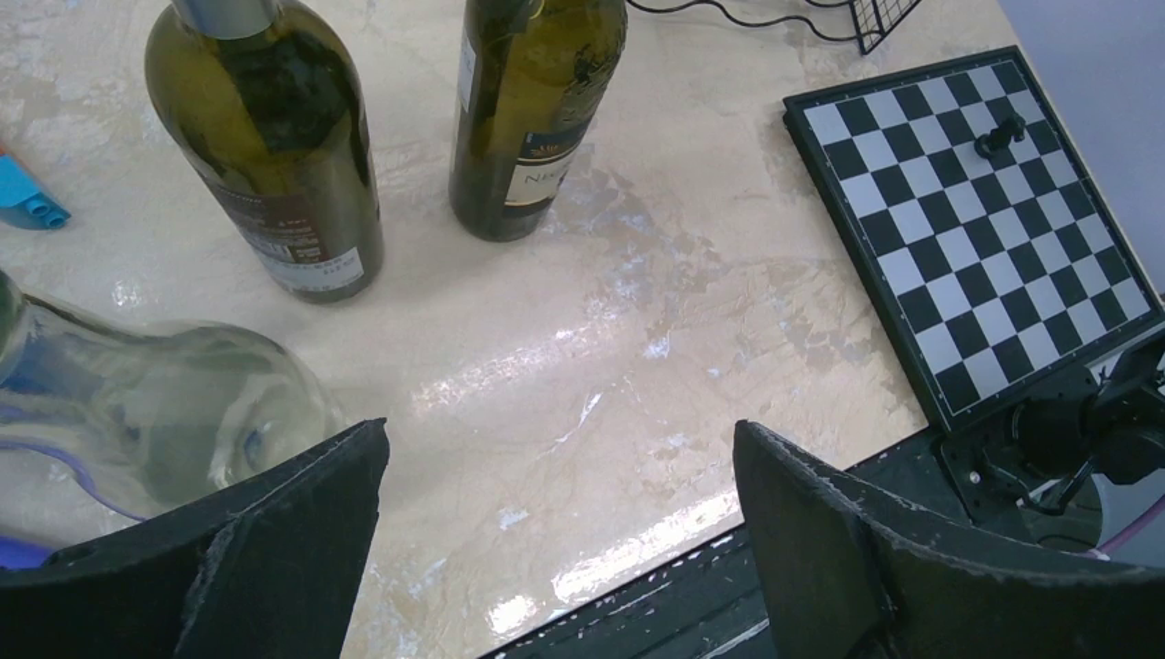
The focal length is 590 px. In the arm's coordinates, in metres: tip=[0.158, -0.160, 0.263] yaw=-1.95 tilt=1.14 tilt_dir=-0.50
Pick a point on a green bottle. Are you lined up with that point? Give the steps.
Green bottle: at (540, 44)
Going straight down, the gripper lands at: (478, 477)
Gap right in the picture: about 0.001 m
Gap up in the picture: about 0.167 m
Picture right, in the arm's axes = (cos(yaw), sin(yaw)) = (cos(-1.95), sin(-1.95)) = (-0.370, -0.929)
Picture up, in the arm's axes = (-sin(yaw), cos(yaw)) = (0.929, -0.370)
Move = gap right * picture right + gap up * picture up = 0.001 * (-0.370, -0.929) + 0.167 * (0.929, -0.370) = (0.155, -0.063) m
Goal = tip + move = (0.158, -0.160) + (0.155, -0.063) = (0.313, -0.223) m
Length of the move = sqrt(0.155^2 + (-0.063)^2) = 0.167 m
Lined up (within 0.02 m)? 0.167 >= 0.02, so no
